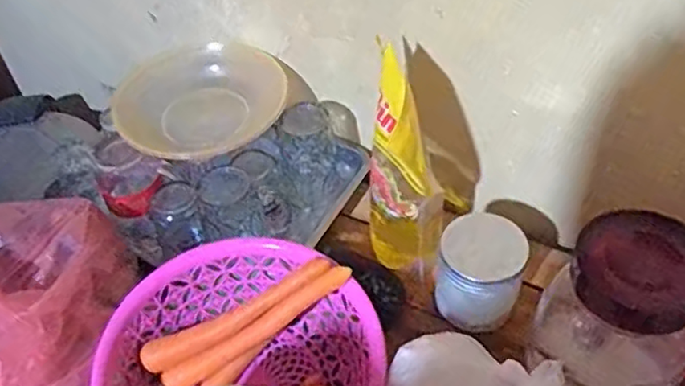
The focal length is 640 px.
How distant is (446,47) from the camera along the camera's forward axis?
0.719 metres

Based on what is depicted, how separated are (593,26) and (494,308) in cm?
29.4

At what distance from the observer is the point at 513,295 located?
679 millimetres

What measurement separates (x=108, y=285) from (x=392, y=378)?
32.2cm

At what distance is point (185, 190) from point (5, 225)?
0.692 feet

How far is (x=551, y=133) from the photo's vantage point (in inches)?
27.98

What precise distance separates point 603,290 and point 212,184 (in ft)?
1.392

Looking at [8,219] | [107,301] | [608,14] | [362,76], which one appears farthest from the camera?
[362,76]

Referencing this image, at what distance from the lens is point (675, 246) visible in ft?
1.679

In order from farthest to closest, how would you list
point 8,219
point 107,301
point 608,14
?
1. point 8,219
2. point 107,301
3. point 608,14

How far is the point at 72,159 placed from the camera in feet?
2.643

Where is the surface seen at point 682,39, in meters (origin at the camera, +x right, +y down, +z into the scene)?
(0.294, -0.133, 0.579)

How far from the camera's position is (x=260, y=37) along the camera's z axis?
33.87 inches

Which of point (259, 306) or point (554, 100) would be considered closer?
point (259, 306)

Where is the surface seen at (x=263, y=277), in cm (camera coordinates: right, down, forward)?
(-8.5, 9.1, 67.5)

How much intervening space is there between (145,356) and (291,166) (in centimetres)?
28.1

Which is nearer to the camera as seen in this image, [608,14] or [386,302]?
[608,14]

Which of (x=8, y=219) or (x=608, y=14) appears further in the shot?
(x=8, y=219)

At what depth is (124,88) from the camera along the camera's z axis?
2.743 ft

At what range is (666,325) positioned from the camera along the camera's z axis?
515 mm

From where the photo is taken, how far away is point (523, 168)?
75.8cm

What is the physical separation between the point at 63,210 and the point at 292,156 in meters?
0.280

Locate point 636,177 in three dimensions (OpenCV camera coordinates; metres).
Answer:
(0.297, -0.015, 0.669)
